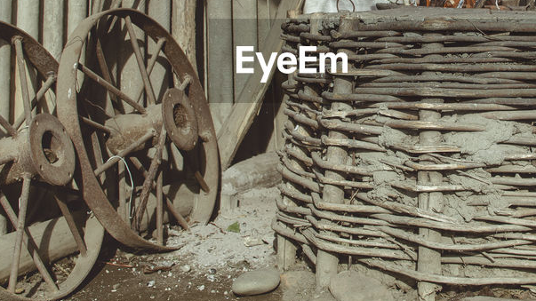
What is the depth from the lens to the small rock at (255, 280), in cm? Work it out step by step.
Edge pixels: (231, 285), (280, 279)
True span across the line of sight ≈ 24.9 cm
Span in the image = √((280 - 231)² + (285 - 279)²) = 49 px
Focal length ≈ 820 px
Distance from the camera = focal length · true span / span in the image = 820 · 24.9 / 49 = 416.7 cm
